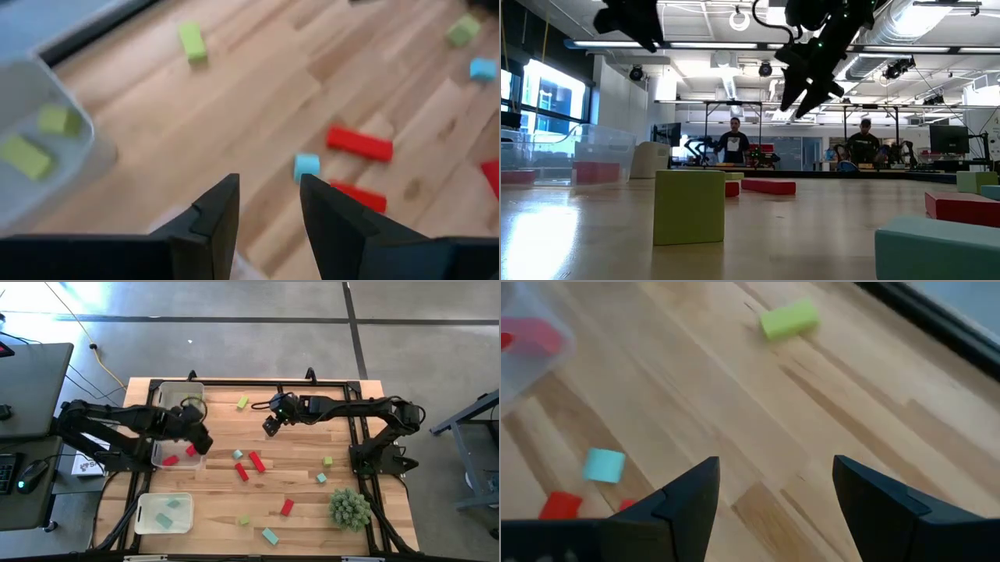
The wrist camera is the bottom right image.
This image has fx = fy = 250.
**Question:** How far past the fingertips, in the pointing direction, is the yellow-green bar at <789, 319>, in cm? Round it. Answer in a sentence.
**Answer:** The along-axis distance from the fingertips to the yellow-green bar at <789, 319> works out to 20 centimeters.

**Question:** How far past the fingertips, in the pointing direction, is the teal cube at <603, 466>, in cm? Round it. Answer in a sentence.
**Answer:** The along-axis distance from the fingertips to the teal cube at <603, 466> works out to 12 centimeters.

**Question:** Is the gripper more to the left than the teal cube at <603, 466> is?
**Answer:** no

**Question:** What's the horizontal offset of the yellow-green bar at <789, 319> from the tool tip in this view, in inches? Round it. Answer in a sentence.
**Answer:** To line the gripper up with the yellow-green bar at <789, 319>, it needs to move 1 inch right.

